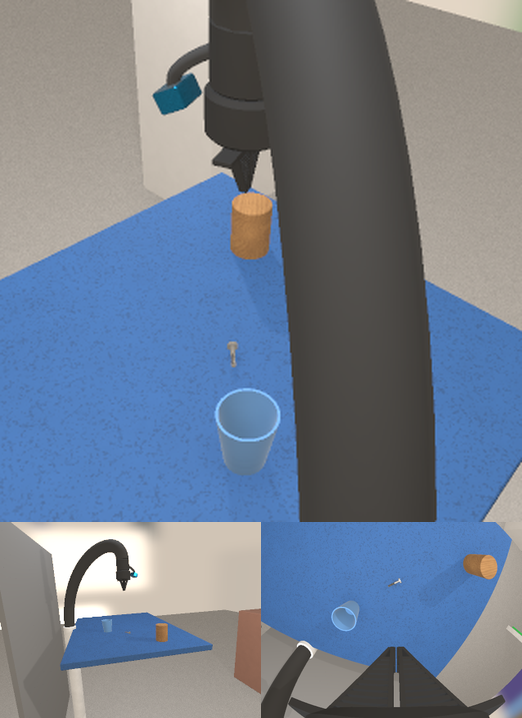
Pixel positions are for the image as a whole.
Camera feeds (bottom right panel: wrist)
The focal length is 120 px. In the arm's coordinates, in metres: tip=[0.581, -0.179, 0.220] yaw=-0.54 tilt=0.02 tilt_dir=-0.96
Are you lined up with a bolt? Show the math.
Bolt: at (395, 582)
Going straight down, the gripper lands at: (393, 584)
Offset right in the picture ≈ 0.004 m
Offset up in the picture ≈ 0.008 m
Picture right, in the arm's axes = (cos(yaw), sin(yaw)) = (cos(-0.54), sin(-0.54)) = (0.858, -0.514)
Picture up, in the arm's axes = (-sin(yaw), cos(yaw)) = (0.514, 0.858)
Move = offset right × picture right + offset up × picture up = 0.004 × (0.858, -0.514) + 0.008 × (0.514, 0.858) = (0.008, 0.005) m
Goal = tip + move = (0.581, -0.179) + (0.008, 0.005) = (0.589, -0.174) m
Length of the move = √(0.008² + 0.005²) = 0.009 m
Lined up (within 0.02 m)? 0.009 < 0.02, so yes
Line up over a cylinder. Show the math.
Cylinder: at (480, 565)
Going straight down, the gripper lands at: (393, 584)
Offset right in the picture ≈ 0.209 m
Offset up in the picture ≈ 0.077 m
Picture right, in the arm's axes = (cos(yaw), sin(yaw)) = (cos(-0.54), sin(-0.54)) = (0.858, -0.514)
Picture up, in the arm's axes = (-sin(yaw), cos(yaw)) = (0.514, 0.858)
Move = offset right × picture right + offset up × picture up = 0.209 × (0.858, -0.514) + 0.077 × (0.514, 0.858) = (0.219, -0.041) m
Goal = tip + move = (0.581, -0.179) + (0.219, -0.041) = (0.800, -0.220) m
Length of the move = √(0.219² + (-0.041)²) = 0.223 m
Lined up before the move (within 0.02 m)? 0.223 ≥ 0.02, so no
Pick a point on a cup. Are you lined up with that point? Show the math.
Cup: at (346, 616)
Going straight down, the gripper lands at: (393, 584)
Offset right in the picture ≈ -0.146 m
Offset up in the picture ≈ -0.084 m
Picture right, in the arm's axes = (cos(yaw), sin(yaw)) = (cos(-0.54), sin(-0.54)) = (0.858, -0.514)
Picture up, in the arm's axes = (-sin(yaw), cos(yaw)) = (0.514, 0.858)
Move = offset right × picture right + offset up × picture up = -0.146 × (0.858, -0.514) + (-0.084) × (0.514, 0.858) = (-0.168, 0.003) m
Goal = tip + move = (0.581, -0.179) + (-0.168, 0.003) = (0.413, -0.176) m
Length of the move = √((-0.168)² + 0.003²) = 0.168 m
Lined up (within 0.02 m)? 0.168 ≥ 0.02, so no
